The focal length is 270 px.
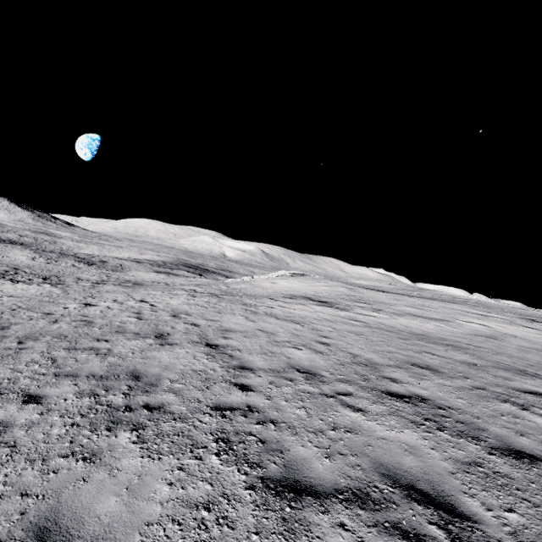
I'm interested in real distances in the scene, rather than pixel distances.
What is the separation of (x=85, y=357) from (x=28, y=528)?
5499 millimetres

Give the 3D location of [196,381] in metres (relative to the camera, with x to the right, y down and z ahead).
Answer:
(-1.80, 2.65, 6.50)

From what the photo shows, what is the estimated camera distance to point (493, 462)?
434cm

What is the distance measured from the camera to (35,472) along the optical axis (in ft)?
11.4

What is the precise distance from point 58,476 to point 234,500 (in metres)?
2.29

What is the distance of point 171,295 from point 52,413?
58.7 ft

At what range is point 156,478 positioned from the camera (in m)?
3.52

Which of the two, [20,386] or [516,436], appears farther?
[20,386]

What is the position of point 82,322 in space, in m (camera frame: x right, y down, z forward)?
(-8.22, 2.23, 11.82)

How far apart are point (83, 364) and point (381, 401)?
24.5 feet

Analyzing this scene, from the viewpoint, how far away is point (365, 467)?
400 centimetres

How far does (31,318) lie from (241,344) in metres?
10.2

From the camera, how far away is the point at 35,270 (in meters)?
35.1

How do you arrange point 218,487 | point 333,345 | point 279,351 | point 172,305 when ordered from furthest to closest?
point 172,305, point 333,345, point 279,351, point 218,487

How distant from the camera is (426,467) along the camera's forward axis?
4074mm

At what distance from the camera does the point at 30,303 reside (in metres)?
16.1

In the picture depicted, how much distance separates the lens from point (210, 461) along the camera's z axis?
3.89 meters

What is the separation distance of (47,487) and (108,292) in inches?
869

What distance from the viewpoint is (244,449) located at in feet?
13.8

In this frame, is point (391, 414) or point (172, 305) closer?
point (391, 414)

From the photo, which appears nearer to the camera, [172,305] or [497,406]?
[497,406]

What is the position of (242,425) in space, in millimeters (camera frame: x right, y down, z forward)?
(-506, 2756, 4832)

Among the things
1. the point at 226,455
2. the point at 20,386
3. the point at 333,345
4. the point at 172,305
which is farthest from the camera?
the point at 172,305
